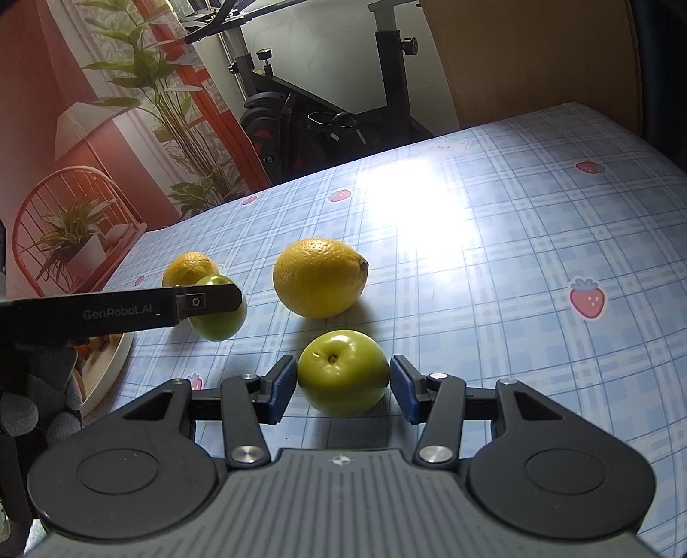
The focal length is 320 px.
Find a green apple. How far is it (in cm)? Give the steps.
Location: (342, 368)
Opposite edges: (302, 392), (384, 354)
Size in pixels = sqrt((384 - 302)^2 + (392 - 354)^2) = 90 px
Physical size: about 3.6 cm
Distance = focal length * physical size / size in pixels = 320 * 3.6 / 90 = 12.8 cm
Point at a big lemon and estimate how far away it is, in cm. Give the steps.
Location: (318, 276)
Opposite edges: (309, 318), (328, 239)
Size in pixels = sqrt((328 - 309)^2 + (318 - 239)^2) = 81 px
Physical size: about 4.9 cm
Distance = focal length * physical size / size in pixels = 320 * 4.9 / 81 = 19.4 cm
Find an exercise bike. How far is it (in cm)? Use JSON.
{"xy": [299, 134], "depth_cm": 101.7}
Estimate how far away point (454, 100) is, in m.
0.407
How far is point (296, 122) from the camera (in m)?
0.976
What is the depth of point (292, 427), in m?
0.166
